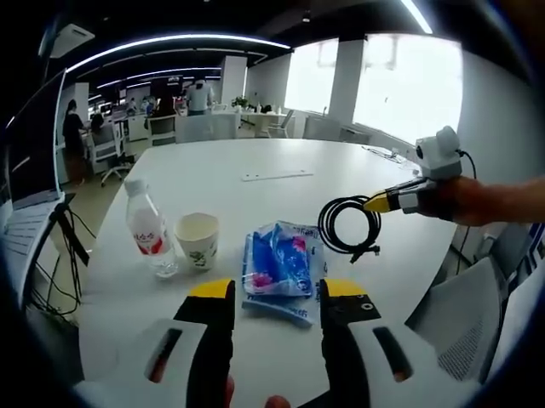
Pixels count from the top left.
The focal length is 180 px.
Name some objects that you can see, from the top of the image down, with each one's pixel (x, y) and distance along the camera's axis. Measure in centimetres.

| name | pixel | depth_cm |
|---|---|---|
| green potted plant | [241, 101] | 333.6 |
| white office chair | [224, 126] | 113.7 |
| white office chair | [316, 127] | 237.3 |
| white office chair | [278, 128] | 315.6 |
| gray chair | [192, 128] | 102.9 |
| white office chair | [163, 129] | 191.4 |
| clear plastic bottle | [145, 220] | 18.4 |
| paper cup | [197, 234] | 27.9 |
| blue plastic package | [279, 256] | 28.5 |
| blue plastic package | [301, 311] | 22.2 |

